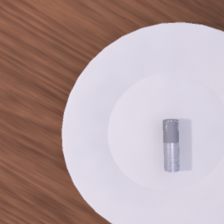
The distance from the battery at <171, 145> to the plate at <212, 130> is 5 centimeters.
Measured from the camera, the spot at pixel <103, 187> is 32 centimeters away.
From the viewpoint of this photo, the battery at <171, 145> is 32 centimeters away.
Taking depth into account, the spot at pixel <180, 180> and the spot at pixel <149, 112> are 8 centimeters apart.
From the lens, the spot at pixel <149, 112> is about 33 centimeters away.
The distance from the camera to the plate at <212, 130> is 33 centimeters.
Between the spot at pixel <171, 55> and the spot at pixel <103, 187>, the distance is 14 centimeters.
